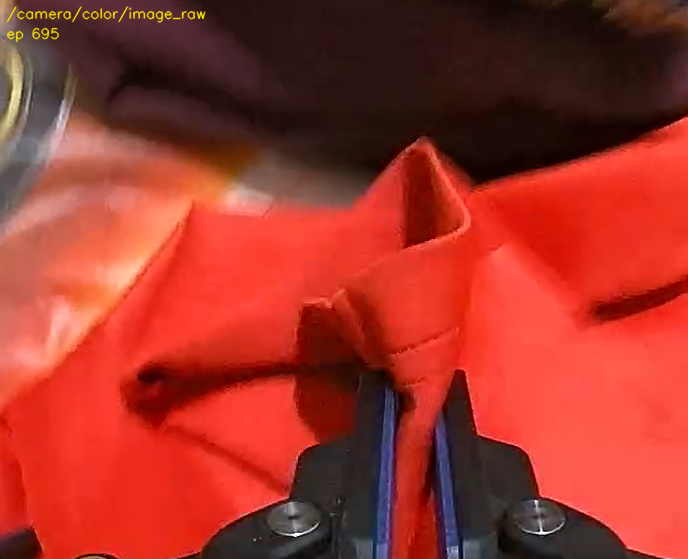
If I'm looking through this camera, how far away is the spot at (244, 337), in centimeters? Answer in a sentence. I'd say 14.1 centimetres.
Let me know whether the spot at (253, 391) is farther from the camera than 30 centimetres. nope
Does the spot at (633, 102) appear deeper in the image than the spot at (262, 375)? yep
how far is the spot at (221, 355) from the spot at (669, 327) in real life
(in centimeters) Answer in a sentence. I'd say 11.9 centimetres.
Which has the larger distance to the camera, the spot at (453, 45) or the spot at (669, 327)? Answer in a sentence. The more distant is the spot at (453, 45).
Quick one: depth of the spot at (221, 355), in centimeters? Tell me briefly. Roughly 14.1 centimetres from the viewpoint.
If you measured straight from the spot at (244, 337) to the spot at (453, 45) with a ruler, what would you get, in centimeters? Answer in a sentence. It comes to 11.6 centimetres.
